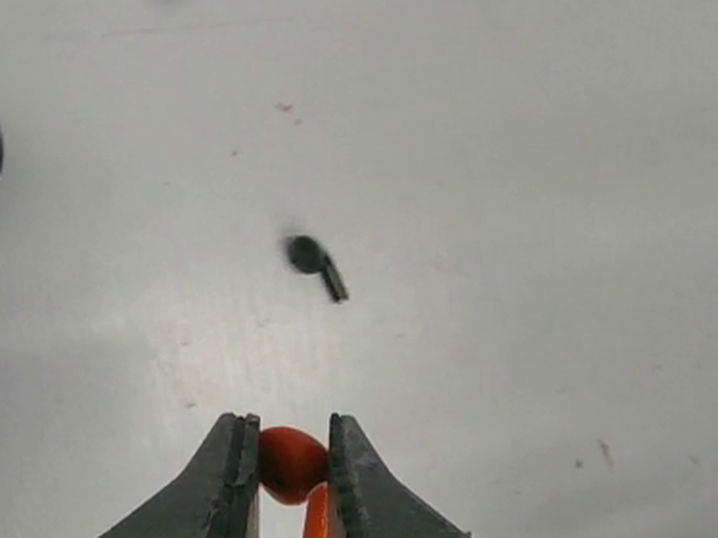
what depth is the red earbud at
Answer in millimetres.
Approximately 141 millimetres.
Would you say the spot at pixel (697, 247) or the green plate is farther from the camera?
This photo doesn't show any green plate.
Report the depth value at the spot at pixel (242, 431). Answer in millimetres.
Maybe 129 millimetres.
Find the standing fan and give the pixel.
I can't tell, because I don't see any standing fan.
